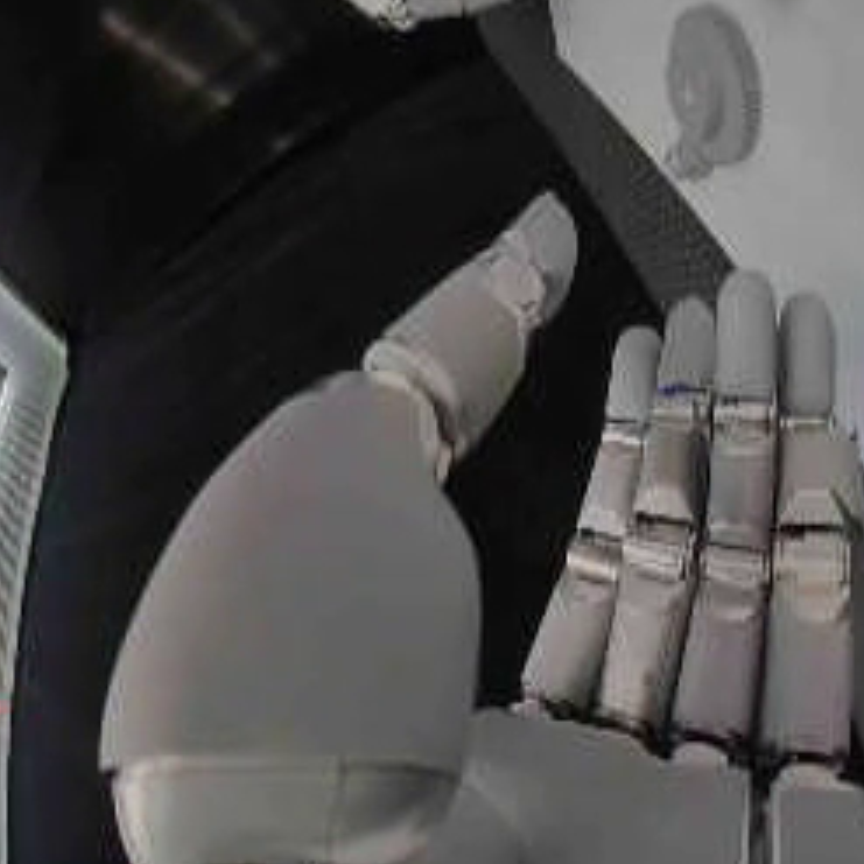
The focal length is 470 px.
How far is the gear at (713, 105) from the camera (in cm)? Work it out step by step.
True span ≈ 6.4 cm
Edge pixels: (713, 5), (713, 169)
Span in pixels = 169 - 5 = 164 px
Distance = focal length × true span / span in pixels = 470 × 6.4 / 164 = 18.3 cm
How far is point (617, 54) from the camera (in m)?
0.277
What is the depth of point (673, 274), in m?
0.345
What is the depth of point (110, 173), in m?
1.105
